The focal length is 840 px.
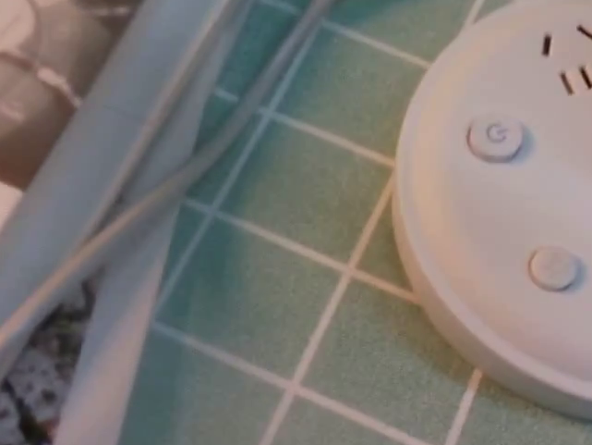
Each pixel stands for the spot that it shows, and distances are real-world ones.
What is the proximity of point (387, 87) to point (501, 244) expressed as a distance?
0.08 meters

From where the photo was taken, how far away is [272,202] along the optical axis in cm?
26.3

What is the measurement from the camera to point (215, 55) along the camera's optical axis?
0.28 m

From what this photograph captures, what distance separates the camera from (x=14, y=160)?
232 mm

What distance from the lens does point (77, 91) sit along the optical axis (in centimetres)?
23.9

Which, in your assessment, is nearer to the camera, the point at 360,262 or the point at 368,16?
the point at 360,262

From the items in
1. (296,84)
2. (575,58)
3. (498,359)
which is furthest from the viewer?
(296,84)

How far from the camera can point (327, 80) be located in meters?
0.28

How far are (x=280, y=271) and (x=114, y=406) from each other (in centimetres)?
6.0

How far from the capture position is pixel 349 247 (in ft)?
0.84

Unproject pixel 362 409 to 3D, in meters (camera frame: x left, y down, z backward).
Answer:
(-0.019, 0.053, -0.237)

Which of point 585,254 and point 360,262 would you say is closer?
point 585,254

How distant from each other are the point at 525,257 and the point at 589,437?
5.7 cm

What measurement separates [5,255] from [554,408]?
154 millimetres

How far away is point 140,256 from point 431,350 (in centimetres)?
8.9

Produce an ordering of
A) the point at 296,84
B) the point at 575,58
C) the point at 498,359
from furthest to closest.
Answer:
1. the point at 296,84
2. the point at 575,58
3. the point at 498,359

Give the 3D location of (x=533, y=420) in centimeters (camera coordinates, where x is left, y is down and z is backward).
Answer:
(-6.7, 5.6, -23.3)

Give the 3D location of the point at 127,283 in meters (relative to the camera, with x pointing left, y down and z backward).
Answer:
(0.048, 0.018, -0.249)

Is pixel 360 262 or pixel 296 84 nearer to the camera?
pixel 360 262

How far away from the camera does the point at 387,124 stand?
0.27 meters

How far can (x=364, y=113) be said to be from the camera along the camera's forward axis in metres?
0.27

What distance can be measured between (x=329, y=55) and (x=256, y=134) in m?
0.04

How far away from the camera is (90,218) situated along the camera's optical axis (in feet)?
0.78
